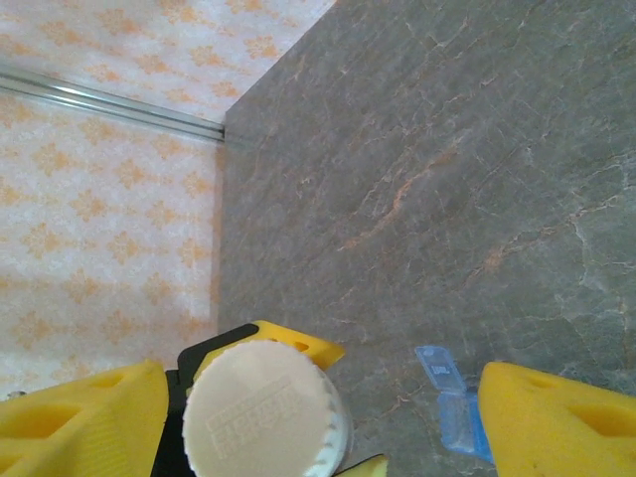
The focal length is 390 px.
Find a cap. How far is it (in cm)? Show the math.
Pixel: (261, 415)
Edge pixels: (186, 407), (345, 407)
Apparent span = 345 − 186 = 159 px
Real span ≈ 4.3 cm
Distance from the camera = focal length × real span ÷ apparent span = 390 × 4.3 ÷ 159 = 10.5 cm
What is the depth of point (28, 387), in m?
0.599
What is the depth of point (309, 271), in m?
0.483
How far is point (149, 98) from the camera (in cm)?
72.5
